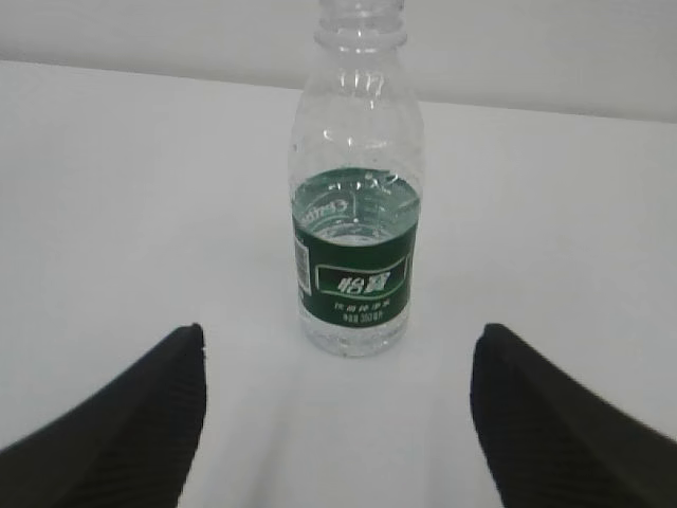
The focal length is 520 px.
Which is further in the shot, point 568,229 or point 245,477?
point 568,229

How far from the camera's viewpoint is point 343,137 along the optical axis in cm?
18.3

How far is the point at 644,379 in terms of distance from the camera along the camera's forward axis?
256mm

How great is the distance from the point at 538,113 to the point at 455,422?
1.101ft

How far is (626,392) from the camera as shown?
0.250 meters

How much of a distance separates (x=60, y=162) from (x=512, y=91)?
1.289ft

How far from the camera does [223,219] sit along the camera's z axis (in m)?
0.348

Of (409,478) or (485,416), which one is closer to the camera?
(485,416)

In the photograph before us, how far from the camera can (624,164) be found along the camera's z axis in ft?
1.353

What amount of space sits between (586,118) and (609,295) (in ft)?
0.766

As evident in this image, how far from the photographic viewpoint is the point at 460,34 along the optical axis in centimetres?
46.2

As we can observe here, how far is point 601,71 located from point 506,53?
0.085 m

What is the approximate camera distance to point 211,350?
26.5 cm

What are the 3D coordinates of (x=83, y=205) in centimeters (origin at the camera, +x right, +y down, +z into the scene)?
(-17.5, -2.0, 35.6)

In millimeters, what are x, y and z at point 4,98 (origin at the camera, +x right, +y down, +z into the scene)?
(-305, -123, 475)

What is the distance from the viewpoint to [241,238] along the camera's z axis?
0.333 m

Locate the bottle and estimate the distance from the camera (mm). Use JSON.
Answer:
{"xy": [353, 158], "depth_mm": 185}
